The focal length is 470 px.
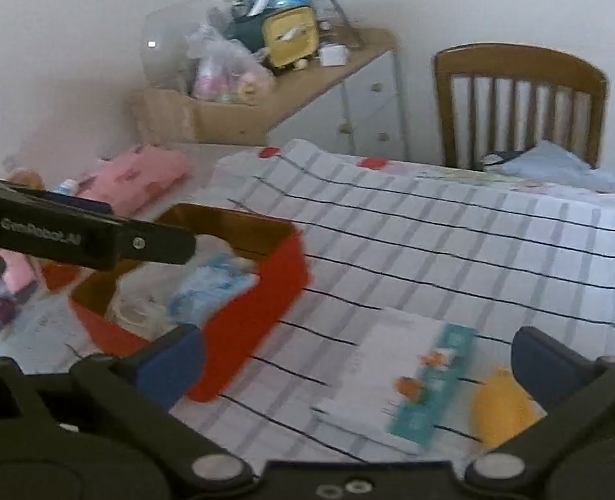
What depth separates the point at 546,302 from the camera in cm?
38.9

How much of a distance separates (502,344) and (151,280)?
12.87 inches

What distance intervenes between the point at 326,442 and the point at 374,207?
1.031ft

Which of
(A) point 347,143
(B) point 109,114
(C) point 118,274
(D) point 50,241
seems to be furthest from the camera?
(A) point 347,143

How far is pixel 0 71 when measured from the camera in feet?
2.256

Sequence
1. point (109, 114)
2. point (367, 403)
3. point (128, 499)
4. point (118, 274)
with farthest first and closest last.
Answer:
point (109, 114), point (118, 274), point (367, 403), point (128, 499)

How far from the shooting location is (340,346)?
40.8 centimetres

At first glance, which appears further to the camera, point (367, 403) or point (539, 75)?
point (539, 75)

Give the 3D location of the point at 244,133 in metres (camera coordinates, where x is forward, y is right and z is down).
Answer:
(0.812, -0.112, -0.201)

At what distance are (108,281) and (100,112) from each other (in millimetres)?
561

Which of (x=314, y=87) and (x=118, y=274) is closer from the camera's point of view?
(x=118, y=274)

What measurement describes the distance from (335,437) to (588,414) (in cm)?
29.1

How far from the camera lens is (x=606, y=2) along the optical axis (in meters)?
0.833

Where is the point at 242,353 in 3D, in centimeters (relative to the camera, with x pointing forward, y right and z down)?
(40.6, -5.7, 9.0)

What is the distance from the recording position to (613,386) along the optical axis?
0.072 meters

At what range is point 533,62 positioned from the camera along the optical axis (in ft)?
3.078

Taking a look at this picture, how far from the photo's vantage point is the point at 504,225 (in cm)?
49.1

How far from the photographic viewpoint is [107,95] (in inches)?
35.44

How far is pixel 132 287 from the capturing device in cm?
44.0

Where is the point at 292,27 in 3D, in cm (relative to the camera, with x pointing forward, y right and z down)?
(103.8, -4.5, -51.9)

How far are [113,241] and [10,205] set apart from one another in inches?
1.81

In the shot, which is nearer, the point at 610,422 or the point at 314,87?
the point at 610,422

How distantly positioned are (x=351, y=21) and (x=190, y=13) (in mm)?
523
